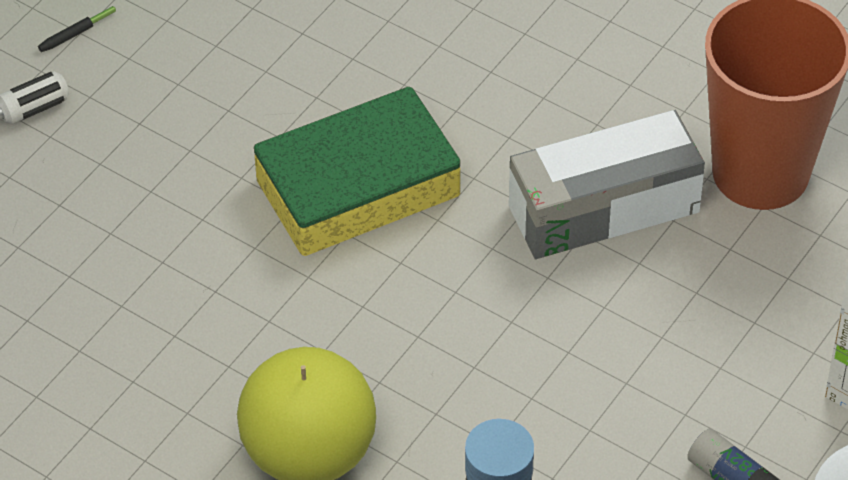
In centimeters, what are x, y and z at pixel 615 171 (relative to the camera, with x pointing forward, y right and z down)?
(151.4, 10.7, -3.8)

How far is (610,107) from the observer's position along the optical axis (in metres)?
1.60

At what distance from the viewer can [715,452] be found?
4.681 feet

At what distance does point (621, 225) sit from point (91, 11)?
0.36m

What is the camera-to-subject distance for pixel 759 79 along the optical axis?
1.55 m

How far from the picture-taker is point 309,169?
5.035 feet

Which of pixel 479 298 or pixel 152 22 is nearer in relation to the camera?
pixel 479 298

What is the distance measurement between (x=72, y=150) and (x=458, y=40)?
0.24m

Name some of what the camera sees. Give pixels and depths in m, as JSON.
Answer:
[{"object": "cup", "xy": [764, 128], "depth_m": 1.487}, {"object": "sponge", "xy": [357, 170], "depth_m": 1.534}]

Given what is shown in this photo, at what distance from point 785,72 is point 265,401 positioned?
370 millimetres

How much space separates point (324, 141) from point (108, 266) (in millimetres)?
142

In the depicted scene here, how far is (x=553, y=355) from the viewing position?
149.2 centimetres

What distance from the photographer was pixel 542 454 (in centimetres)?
145.1

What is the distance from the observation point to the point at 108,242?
154.4 centimetres

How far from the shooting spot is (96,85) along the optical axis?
1.62m

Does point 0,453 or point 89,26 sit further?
point 89,26

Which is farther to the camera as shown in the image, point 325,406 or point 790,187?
point 790,187

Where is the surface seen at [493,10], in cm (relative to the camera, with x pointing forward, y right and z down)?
(165.4, 4.2, -14.0)
